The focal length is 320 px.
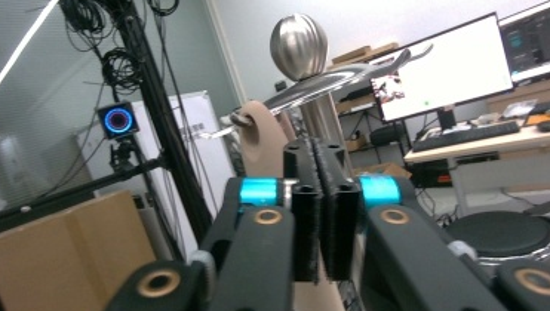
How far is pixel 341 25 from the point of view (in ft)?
9.605

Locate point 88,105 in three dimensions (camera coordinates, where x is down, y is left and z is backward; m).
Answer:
(-0.416, 1.561, -2.689)

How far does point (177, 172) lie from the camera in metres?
1.465

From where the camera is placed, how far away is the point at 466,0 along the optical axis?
2355 mm

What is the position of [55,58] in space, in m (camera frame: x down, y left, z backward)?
(-0.779, 1.759, -2.572)

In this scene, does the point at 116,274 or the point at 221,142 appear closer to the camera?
the point at 116,274

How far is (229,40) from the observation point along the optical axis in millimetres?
3639

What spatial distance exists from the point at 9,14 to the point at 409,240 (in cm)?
327.4

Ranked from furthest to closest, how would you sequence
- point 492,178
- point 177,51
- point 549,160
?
point 177,51 > point 492,178 > point 549,160

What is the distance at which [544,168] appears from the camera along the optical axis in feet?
5.109

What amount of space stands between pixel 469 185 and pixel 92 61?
299.7 centimetres

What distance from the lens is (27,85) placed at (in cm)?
241.1

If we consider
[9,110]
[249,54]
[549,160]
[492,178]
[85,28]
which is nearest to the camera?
[85,28]

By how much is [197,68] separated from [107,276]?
2.261m

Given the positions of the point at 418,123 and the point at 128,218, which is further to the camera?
the point at 418,123

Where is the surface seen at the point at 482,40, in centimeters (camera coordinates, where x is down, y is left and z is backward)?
(-51.0, -92.0, -140.6)

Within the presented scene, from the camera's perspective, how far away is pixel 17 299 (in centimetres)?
150.8

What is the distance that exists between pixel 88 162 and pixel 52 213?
77.2cm

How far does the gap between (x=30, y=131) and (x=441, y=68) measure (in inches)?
108.37

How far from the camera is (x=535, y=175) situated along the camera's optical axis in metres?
1.581

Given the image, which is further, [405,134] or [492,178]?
[405,134]

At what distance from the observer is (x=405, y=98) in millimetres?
1637

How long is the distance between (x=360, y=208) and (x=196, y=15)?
387.0 centimetres
